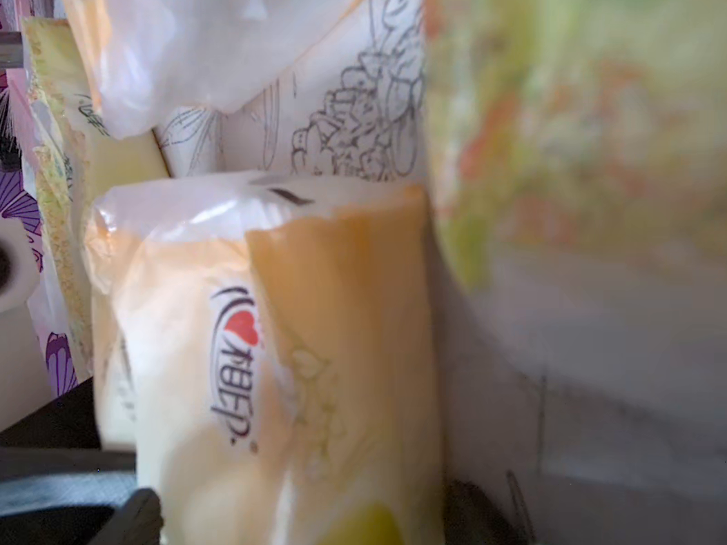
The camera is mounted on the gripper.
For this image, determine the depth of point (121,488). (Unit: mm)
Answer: 111
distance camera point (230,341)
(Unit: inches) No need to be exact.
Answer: 3
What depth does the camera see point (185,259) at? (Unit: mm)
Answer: 84
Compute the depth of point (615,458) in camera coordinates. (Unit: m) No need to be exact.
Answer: 0.07
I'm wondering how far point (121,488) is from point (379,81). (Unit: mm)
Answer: 108
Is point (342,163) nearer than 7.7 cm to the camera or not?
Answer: No
